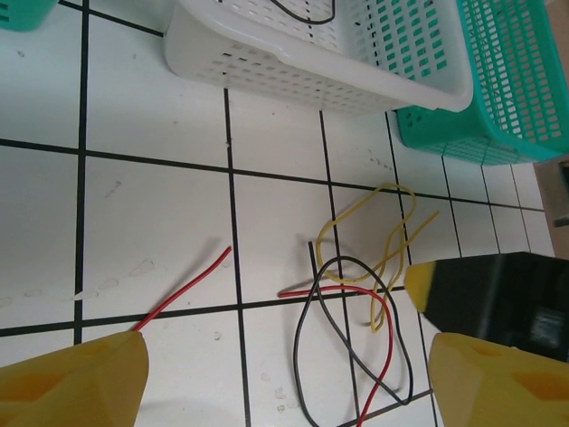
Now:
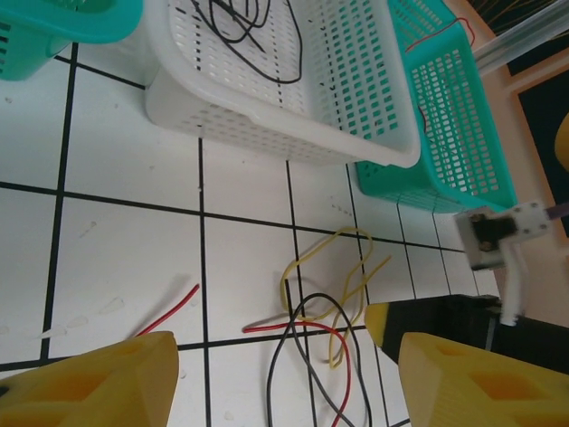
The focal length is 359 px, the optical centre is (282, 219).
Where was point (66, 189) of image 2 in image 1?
[88, 148]
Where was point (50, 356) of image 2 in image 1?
[84, 318]
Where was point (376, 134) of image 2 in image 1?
[421, 76]
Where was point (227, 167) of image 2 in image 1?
[256, 120]
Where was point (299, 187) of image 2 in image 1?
[335, 140]
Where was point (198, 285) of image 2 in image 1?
[230, 247]
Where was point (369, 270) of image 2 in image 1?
[413, 229]
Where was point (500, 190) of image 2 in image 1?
[563, 136]
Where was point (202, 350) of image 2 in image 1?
[236, 312]
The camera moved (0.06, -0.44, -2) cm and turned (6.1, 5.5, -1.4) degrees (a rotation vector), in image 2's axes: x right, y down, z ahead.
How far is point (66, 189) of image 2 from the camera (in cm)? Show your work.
In image 1: (88, 148)
Lens distortion: small
Corrected for the turn = (88, 148) rotated by (-6.1, -5.5, 1.4) degrees = (46, 179)
Disparity in x = 46 − 66 = -20 px
Pixels from centre = 46 − 282 = -236 px
Depth = (focal length × move right − pixels from centre × move ahead) / disparity = (359 × 0.06 − (-236) × (-2)) / (-20) = (21.54 − 472) / (-20) = -450.46 / (-20) = 22.5 cm
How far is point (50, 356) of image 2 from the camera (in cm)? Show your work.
In image 1: (84, 318)
Lens distortion: small
Corrected for the turn = (84, 318) rotated by (-6.1, -5.5, 1.4) degrees = (25, 362)
Disparity in x = 25 − 50 = -25 px
Pixels from centre = 25 − 282 = -257 px
Depth = (focal length × move right − pixels from centre × move ahead) / disparity = (359 × 0.06 − (-257) × (-2)) / (-25) = (21.54 − 514) / (-25) = -492.46 / (-25) = 19.7 cm
